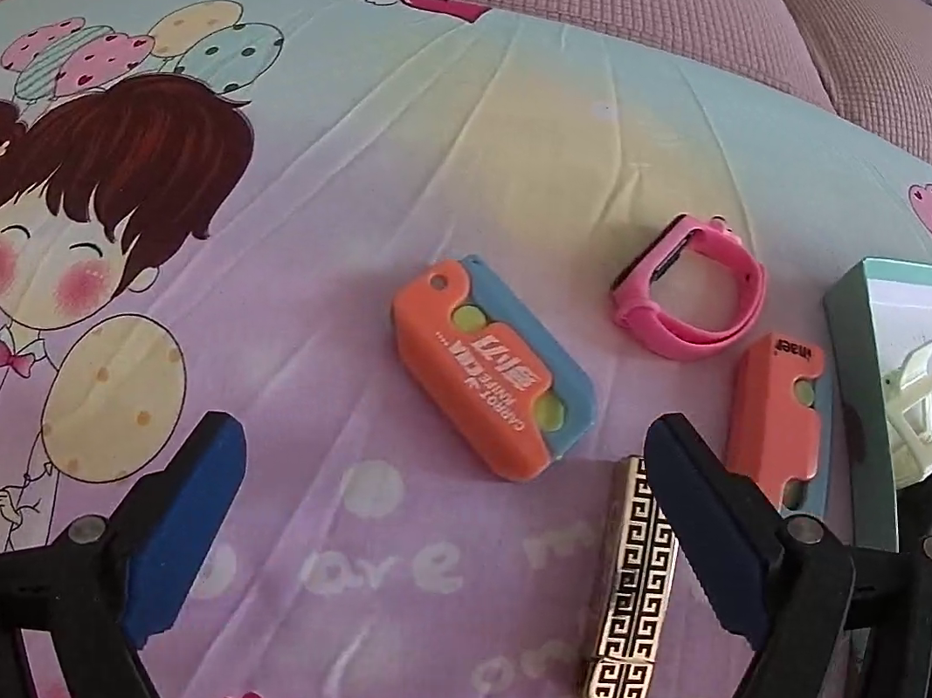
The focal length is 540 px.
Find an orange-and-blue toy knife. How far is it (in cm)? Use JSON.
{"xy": [488, 380], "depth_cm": 15.4}
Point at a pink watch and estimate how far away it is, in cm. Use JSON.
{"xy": [693, 293], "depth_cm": 19.2}
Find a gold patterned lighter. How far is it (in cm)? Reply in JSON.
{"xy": [628, 590], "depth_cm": 12.9}
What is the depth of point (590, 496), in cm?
15.5
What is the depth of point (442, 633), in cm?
13.3
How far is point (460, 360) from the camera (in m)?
0.156
